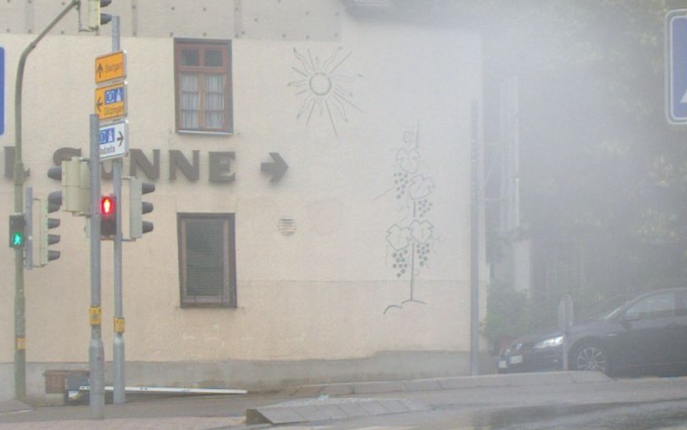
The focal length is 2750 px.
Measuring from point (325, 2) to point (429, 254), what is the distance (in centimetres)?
485

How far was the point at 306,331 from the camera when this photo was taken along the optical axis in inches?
1907

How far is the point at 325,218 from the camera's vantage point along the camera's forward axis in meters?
48.7

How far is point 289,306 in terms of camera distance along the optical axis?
4830 centimetres

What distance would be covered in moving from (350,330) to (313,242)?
5.47 ft

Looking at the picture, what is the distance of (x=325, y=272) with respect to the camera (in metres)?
48.6

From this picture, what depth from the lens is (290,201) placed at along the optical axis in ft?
159

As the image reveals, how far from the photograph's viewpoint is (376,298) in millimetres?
48882

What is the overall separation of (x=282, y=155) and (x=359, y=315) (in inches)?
123

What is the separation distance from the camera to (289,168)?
1909 inches

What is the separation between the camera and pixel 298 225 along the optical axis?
159 ft

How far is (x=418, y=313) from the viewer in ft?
161

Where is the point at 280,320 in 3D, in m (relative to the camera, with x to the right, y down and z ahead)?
(-1.11, 1.84, 48.24)

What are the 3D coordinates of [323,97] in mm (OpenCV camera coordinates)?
(-353, -2072, 48835)

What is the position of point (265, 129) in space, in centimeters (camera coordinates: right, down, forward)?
(-137, -150, 4847)
